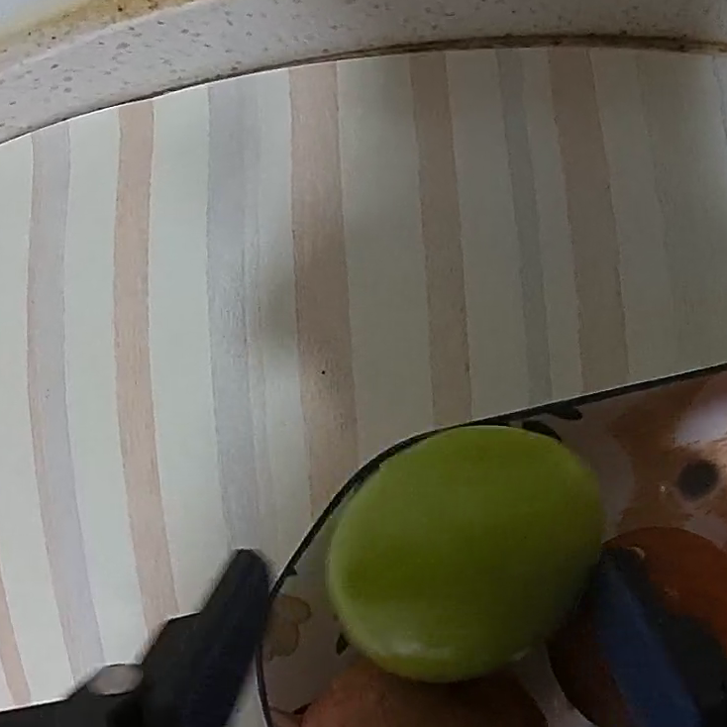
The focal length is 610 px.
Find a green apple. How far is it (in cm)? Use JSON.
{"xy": [467, 546], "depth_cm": 10.9}
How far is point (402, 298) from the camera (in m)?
0.175
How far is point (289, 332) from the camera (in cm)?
17.7
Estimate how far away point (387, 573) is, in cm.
11.2
